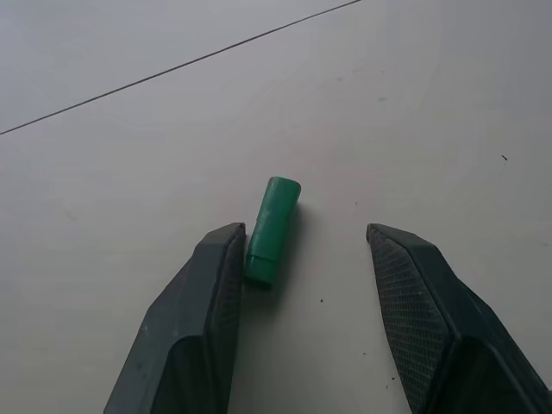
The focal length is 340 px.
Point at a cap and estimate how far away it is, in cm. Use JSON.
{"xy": [272, 229], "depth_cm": 9.8}
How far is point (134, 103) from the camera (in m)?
0.142
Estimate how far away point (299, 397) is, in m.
0.083
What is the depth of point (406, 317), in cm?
7.4
